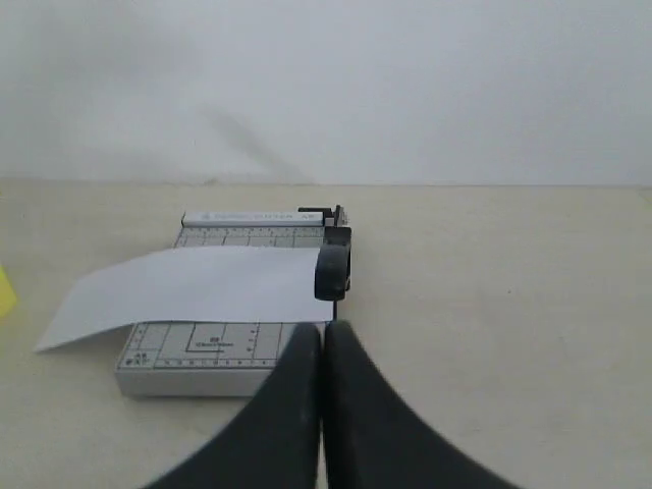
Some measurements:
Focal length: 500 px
Find the depth of the spot at 218,177. Report lengths in centimetres. Tell me briefly. Roughly 76.7 cm.
Which is further into the scene, the spot at 78,28 or the spot at 79,394? Answer in a sentence. The spot at 78,28 is further.
Distance from camera to the spot at 509,323: does it exceed 20 cm? yes
Does the spot at 391,223 lie farther from the camera than the spot at 363,436? yes
How far does the camera sit from the spot at 291,224 in centimetres? Tell me briefly. Estimated at 58.7 cm.
How far does the spot at 391,223 sit from the spot at 291,224 in centimetres? Tell me briefly. Roughly 14.3 cm in a straight line.
